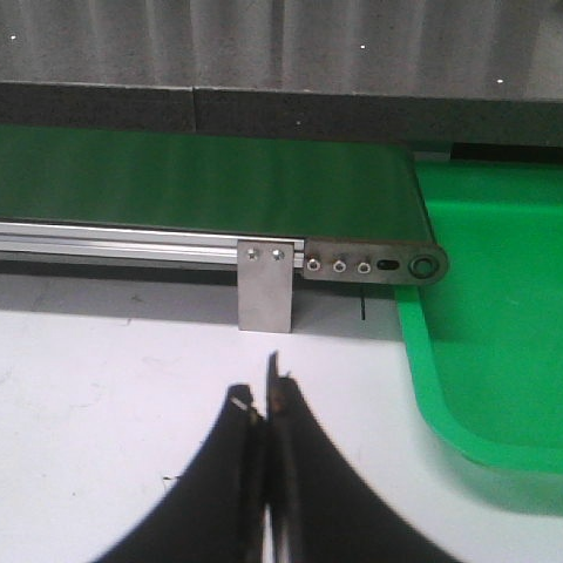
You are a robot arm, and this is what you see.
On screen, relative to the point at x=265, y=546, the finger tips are higher.
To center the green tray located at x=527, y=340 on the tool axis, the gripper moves 16.6 cm to the right and 9.9 cm down.
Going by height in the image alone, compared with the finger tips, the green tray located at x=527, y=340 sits higher.
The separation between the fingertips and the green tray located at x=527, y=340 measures 29.9 cm.
